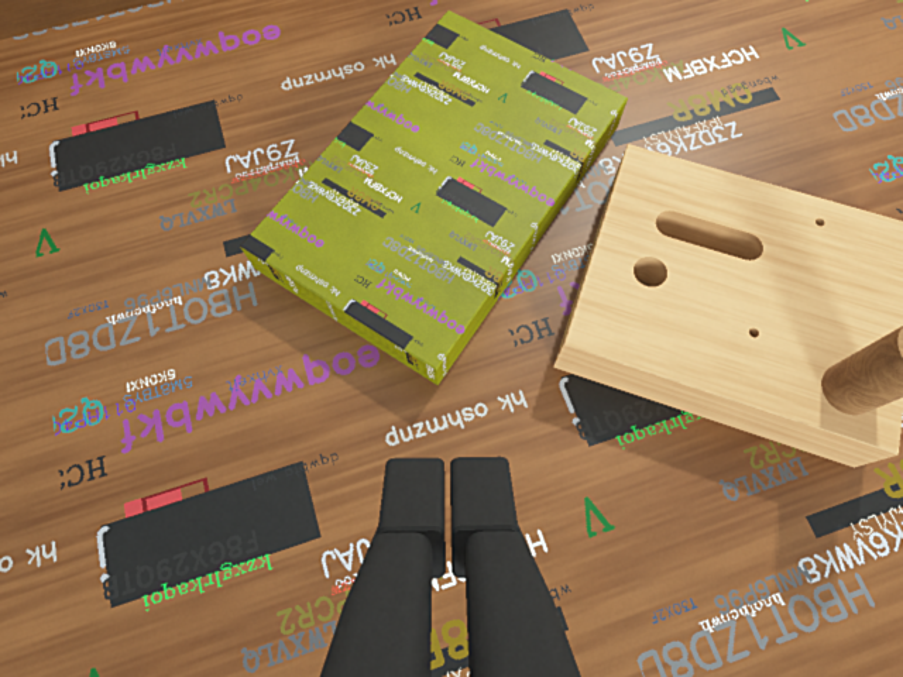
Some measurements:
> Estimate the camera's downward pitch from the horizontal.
69°
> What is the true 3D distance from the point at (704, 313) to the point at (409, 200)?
15.3 cm
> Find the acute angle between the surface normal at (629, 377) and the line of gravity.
90°
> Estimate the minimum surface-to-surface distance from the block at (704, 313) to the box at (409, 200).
1.5 cm
